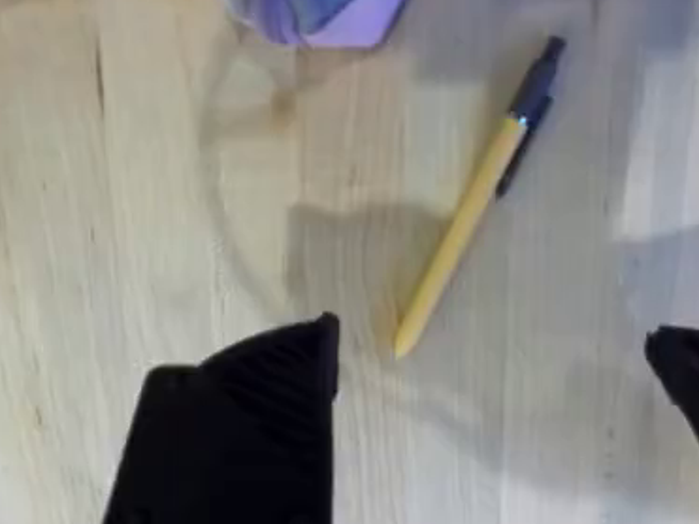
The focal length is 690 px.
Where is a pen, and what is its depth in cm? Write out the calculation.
Position in the image: (530, 104)
Opposite edges: (400, 357), (562, 42)
Size in the image = √((562 − 400)² + (357 − 42)²) = 354 px
True size ≈ 14.7 cm
Distance = focal length × true size / size in the image = 690 × 14.7 / 354 = 28.7 cm
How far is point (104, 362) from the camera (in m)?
0.344
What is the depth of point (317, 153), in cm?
30.0
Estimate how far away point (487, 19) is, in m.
0.275
